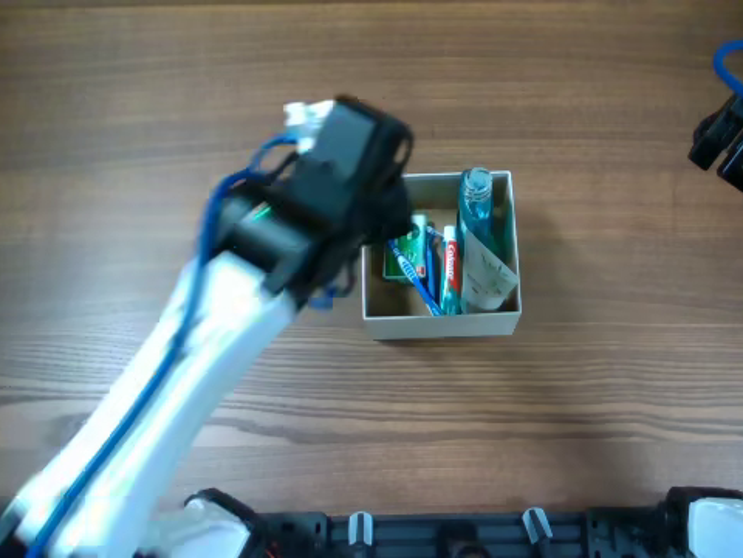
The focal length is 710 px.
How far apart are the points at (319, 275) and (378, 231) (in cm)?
17.2
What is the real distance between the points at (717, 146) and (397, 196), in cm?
27.4
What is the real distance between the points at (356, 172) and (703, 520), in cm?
45.4
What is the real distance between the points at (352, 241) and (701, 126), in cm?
35.4
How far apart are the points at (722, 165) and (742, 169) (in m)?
0.016
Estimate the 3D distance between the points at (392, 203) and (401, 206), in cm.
0.9
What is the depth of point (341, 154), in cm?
50.0
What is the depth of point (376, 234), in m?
0.637
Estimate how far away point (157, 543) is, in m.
0.461
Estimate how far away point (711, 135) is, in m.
0.581
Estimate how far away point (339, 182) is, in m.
0.504
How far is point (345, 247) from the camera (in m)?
0.496
